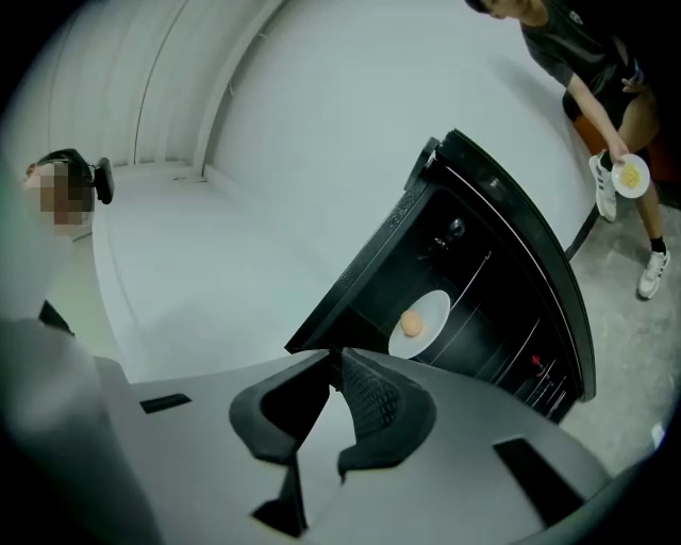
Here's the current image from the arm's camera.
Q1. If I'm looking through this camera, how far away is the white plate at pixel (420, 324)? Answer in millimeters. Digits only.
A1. 269

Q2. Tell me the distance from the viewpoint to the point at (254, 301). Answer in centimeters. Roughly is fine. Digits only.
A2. 70

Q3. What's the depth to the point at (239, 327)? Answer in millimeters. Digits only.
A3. 581

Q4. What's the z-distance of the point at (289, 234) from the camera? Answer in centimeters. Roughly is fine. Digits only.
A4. 108

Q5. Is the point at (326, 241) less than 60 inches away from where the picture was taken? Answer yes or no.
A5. Yes

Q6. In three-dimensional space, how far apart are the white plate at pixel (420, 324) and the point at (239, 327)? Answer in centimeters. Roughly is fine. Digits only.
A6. 66

